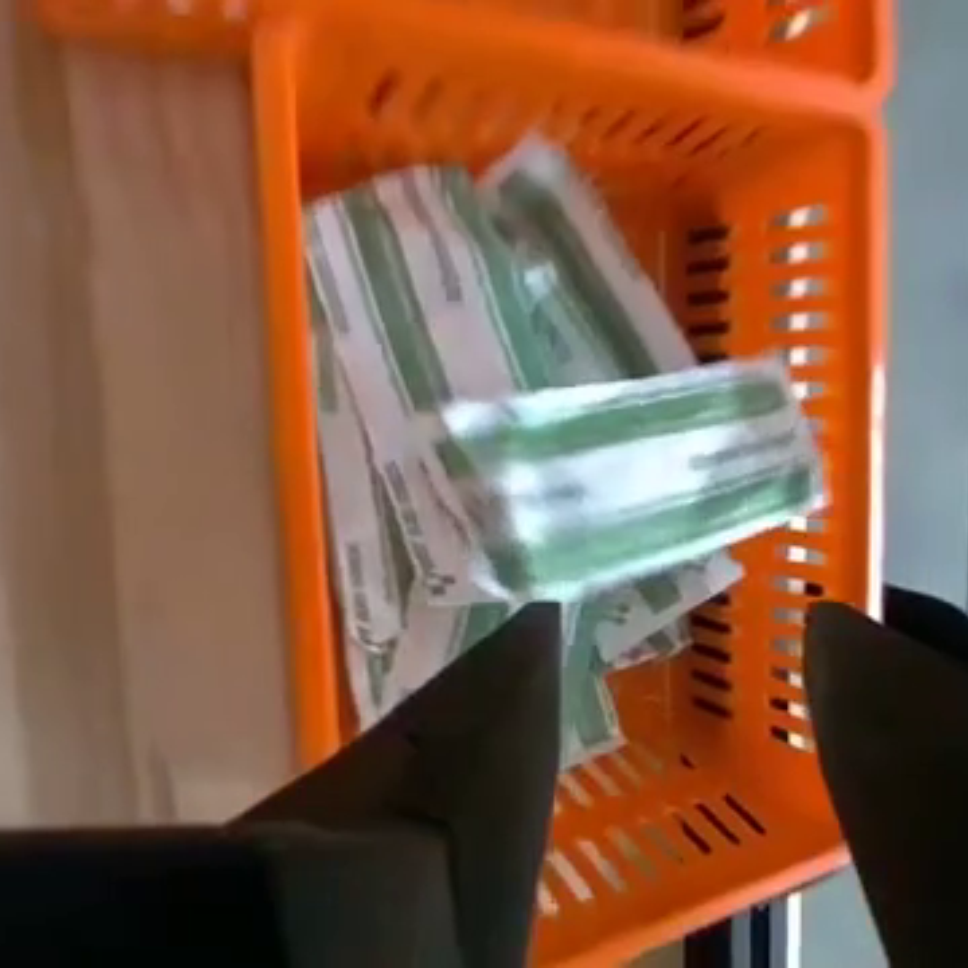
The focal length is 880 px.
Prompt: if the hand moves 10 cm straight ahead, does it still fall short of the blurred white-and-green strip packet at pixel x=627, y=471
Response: No

